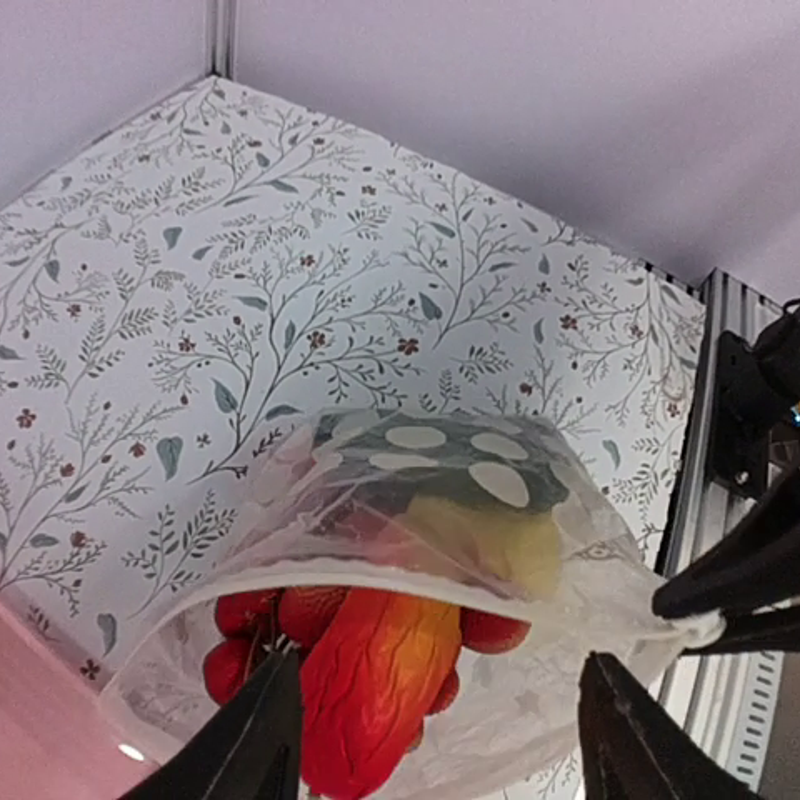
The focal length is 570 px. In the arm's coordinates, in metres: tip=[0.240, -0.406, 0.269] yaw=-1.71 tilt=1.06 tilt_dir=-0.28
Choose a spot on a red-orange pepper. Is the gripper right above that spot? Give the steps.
Red-orange pepper: pixel (375, 670)
Going straight down, the gripper lands at: (372, 704)
Error right in the picture ~ 0.000 m
Error up in the picture ~ 0.012 m
Picture right, in the arm's axes = (cos(yaw), sin(yaw)) = (cos(-1.71), sin(-1.71)) = (-0.139, -0.990)
Picture up, in the arm's axes = (-sin(yaw), cos(yaw)) = (0.990, -0.139)
Move = error right * picture right + error up * picture up = 0.000 * (-0.139, -0.990) + 0.012 * (0.990, -0.139) = (0.012, -0.002) m
New position = tip + move = (0.240, -0.406) + (0.012, -0.002) = (0.252, -0.408) m
Length of the move = sqrt(0.012**2 + (-0.002)**2) = 0.012 m
Lined up (within 0.02 m)? 0.012 < 0.02, so yes
